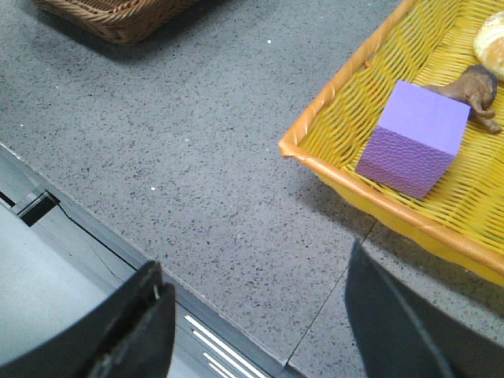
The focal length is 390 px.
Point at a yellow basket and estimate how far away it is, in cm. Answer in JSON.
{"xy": [420, 46], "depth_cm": 42.4}
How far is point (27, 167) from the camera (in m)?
0.37
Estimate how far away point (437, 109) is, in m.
0.30
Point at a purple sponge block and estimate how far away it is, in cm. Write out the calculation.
Pixel: (413, 145)
Edge pixels: (395, 188), (435, 93)
Size in the image = sqrt((435 - 395)^2 + (188 - 93)^2) = 103 px
True size: about 8.2 cm
Distance = focal length * true size / size in the image = 390 * 8.2 / 103 = 31.0 cm
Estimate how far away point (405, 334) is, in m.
0.08
